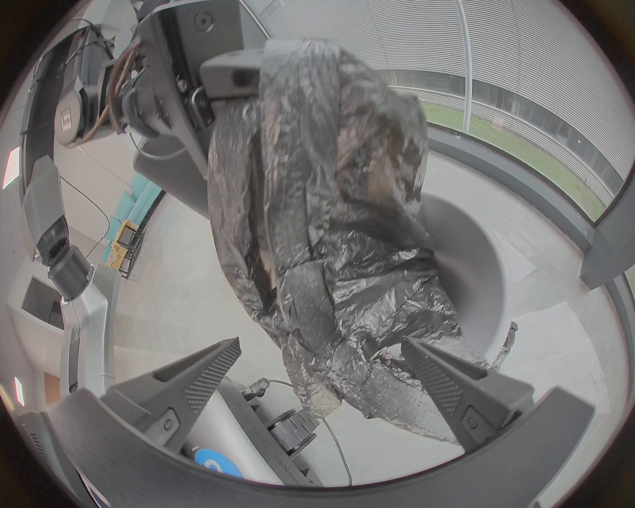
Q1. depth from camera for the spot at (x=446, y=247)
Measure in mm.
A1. 186 mm

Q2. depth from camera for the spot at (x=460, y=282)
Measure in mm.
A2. 176 mm

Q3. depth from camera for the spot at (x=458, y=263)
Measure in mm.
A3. 174 mm

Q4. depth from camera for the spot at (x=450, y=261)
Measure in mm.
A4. 187 mm

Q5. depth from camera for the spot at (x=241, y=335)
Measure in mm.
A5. 486 mm

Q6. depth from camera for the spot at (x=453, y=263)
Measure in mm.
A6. 183 mm

